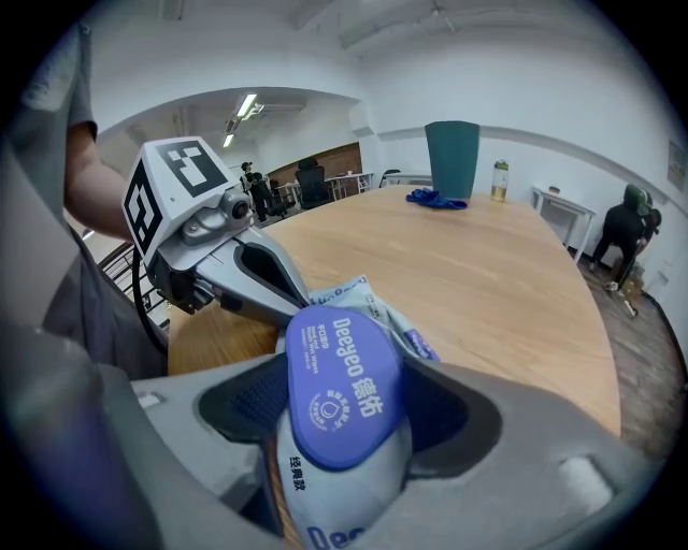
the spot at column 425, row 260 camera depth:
223 mm
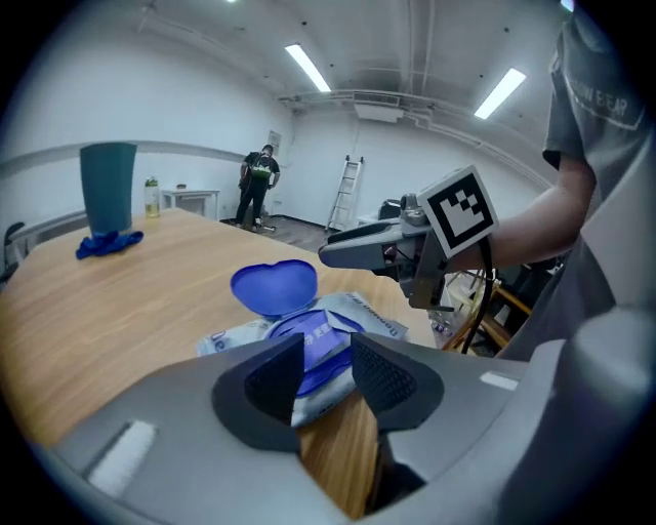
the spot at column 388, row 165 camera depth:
2990 mm
